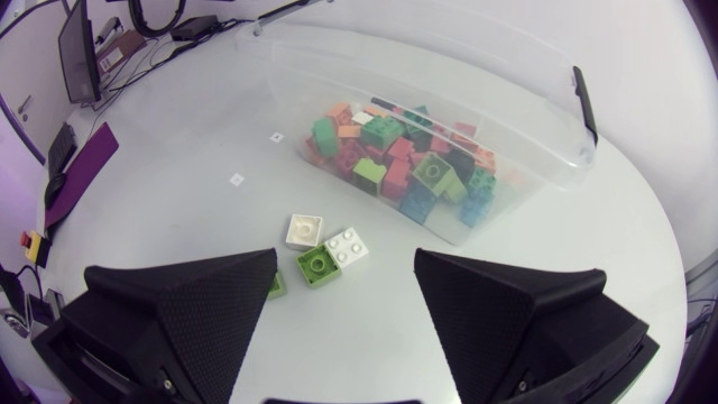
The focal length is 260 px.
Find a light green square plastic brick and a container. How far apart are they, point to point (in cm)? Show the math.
Light green square plastic brick: at (318, 265), depth ~ 23.5 cm
Container: at (432, 107), depth ~ 11.8 cm
Difference across the image ~ 13.4 cm
Depth difference = 23.5 - 11.8 = 11.7 cm
Distance = sqrt(difference across the image**2 + depth difference**2) = sqrt(13.4**2 + 11.7**2) = 17.8 cm
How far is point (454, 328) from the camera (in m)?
0.071
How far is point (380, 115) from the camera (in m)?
0.166
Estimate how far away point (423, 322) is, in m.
0.210
